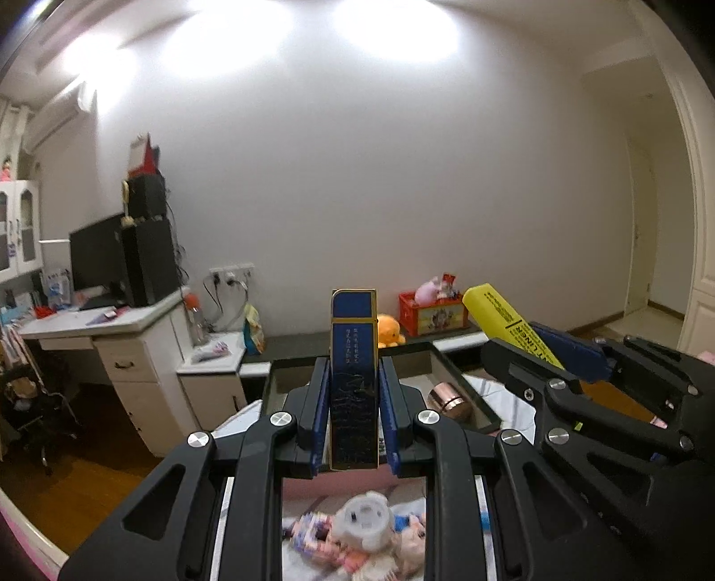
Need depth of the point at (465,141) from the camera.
128.3 cm.
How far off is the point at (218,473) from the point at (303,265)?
Approximately 131.3 cm.
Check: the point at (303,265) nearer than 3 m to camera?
Yep
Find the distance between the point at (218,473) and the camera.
That's 6.1 cm.
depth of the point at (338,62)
It's roughly 107.8 cm from the lens.
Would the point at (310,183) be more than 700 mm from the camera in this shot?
Yep
